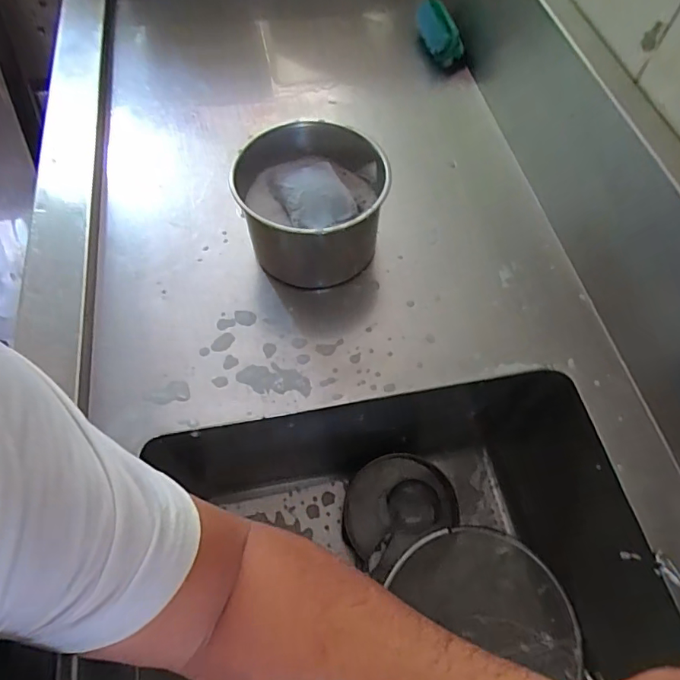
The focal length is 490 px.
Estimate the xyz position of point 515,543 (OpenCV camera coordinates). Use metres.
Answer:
(0.231, 0.269, 0.644)

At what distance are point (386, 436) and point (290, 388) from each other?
0.196 m

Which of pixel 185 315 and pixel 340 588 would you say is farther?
pixel 185 315

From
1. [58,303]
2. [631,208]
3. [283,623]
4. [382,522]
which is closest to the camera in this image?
[283,623]

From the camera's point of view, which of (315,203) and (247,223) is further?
(247,223)

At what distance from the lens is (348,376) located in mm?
546

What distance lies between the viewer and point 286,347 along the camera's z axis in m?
0.564

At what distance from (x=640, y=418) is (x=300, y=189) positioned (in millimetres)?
450

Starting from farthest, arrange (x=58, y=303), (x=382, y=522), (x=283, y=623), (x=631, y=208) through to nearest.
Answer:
(x=382, y=522)
(x=631, y=208)
(x=58, y=303)
(x=283, y=623)

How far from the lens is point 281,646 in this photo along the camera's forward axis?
27.6 centimetres

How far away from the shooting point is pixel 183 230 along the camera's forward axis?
65.1 cm

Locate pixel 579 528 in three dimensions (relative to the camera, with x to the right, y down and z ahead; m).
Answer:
(0.314, 0.247, 0.640)

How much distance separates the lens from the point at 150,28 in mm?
1219

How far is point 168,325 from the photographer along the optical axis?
575mm

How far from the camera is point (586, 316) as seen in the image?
584 mm

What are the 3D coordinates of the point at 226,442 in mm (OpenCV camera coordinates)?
(-131, 118, 562)

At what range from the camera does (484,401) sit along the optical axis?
60.4cm

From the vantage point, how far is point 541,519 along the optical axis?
2.202 feet

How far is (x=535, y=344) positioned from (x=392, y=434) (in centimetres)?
22.3

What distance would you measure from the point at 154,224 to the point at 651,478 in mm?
672

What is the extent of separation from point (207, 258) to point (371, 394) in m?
0.280

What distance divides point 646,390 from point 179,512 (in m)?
0.559

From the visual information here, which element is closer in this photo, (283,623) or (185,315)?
(283,623)
